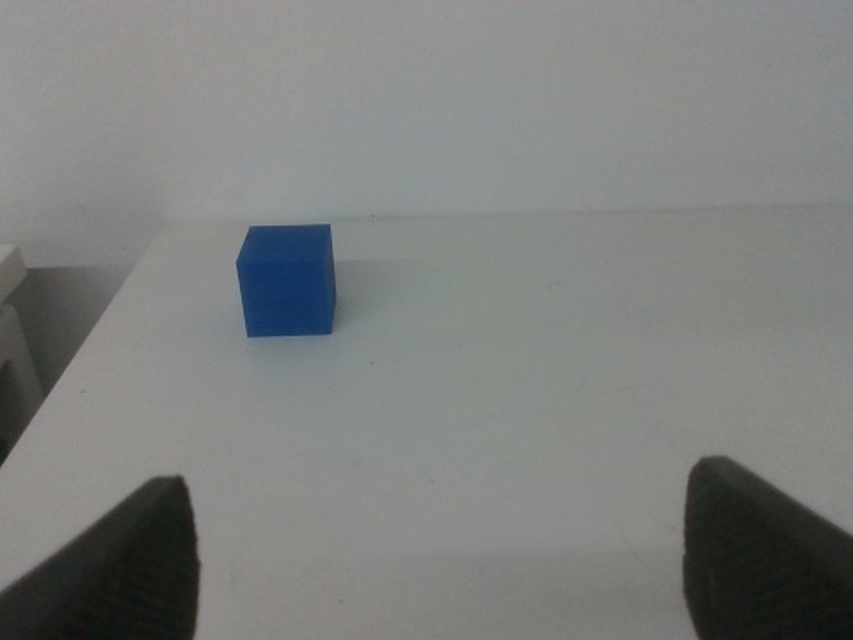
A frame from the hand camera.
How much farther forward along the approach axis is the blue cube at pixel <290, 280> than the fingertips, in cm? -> Still 34.9 cm.
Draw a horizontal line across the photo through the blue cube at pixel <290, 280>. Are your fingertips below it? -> Yes.
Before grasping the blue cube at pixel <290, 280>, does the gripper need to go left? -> yes
